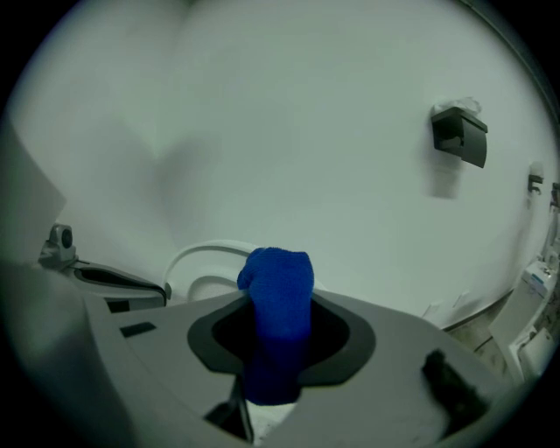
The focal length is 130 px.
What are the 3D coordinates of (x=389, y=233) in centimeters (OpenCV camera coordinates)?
(28.5, 2.7, 29.2)

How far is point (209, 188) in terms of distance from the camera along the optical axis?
357mm

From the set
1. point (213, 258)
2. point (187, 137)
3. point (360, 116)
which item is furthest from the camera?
point (187, 137)

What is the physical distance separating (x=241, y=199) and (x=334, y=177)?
0.24 m

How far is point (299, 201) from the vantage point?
1.037 feet

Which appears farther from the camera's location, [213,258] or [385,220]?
[385,220]

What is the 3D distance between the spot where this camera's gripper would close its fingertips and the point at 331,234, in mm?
244

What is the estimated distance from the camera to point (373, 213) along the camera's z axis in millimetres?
291

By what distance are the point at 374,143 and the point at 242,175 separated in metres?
0.36

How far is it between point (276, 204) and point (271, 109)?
276mm

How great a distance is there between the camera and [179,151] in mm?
371

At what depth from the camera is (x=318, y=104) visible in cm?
27.8

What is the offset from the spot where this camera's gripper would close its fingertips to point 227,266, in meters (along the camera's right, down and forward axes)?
(-0.056, -0.003, 0.035)

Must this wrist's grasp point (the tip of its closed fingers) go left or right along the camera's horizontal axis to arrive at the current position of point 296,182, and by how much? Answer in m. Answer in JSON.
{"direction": "right", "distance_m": 0.042}

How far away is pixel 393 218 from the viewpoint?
0.29m

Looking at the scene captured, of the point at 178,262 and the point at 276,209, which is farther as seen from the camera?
the point at 276,209

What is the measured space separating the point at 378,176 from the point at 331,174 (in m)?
0.13

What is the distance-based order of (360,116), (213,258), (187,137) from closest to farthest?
(213,258) < (360,116) < (187,137)

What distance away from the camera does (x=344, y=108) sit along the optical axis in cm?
26.5

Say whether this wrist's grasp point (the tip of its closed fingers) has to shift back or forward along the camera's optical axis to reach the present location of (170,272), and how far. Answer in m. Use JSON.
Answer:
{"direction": "forward", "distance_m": 0.064}

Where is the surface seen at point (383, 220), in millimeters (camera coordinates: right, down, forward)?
(261, -5, 290)

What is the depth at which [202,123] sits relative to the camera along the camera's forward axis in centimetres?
35.1

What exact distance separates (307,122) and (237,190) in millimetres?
263

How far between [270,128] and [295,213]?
0.24 meters

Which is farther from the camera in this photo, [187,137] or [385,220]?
[187,137]

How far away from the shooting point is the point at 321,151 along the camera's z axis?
0.30 m

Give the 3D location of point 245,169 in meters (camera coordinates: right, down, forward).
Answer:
(-0.096, -0.143, 0.331)
